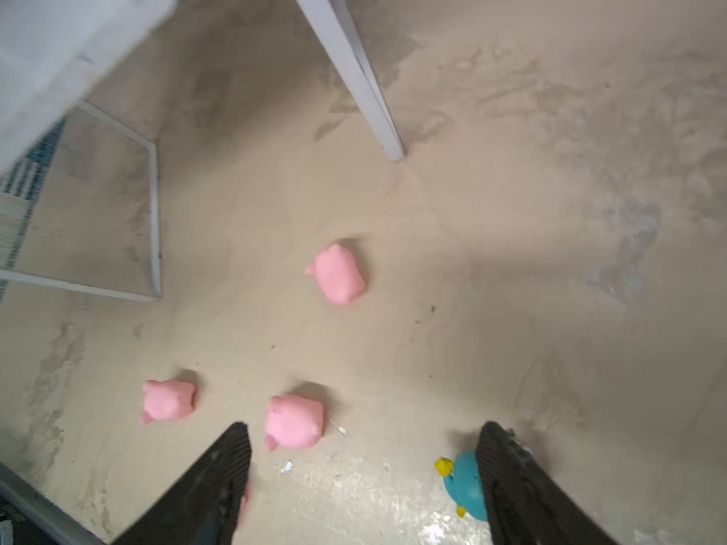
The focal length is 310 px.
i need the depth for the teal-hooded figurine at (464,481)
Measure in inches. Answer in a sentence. The distance from the camera to the teal-hooded figurine at (464,481) is 6.2 in.
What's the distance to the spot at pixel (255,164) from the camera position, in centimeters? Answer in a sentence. The estimated depth of the spot at pixel (255,164) from the camera is 31.1 cm.
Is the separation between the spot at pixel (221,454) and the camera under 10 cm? Yes
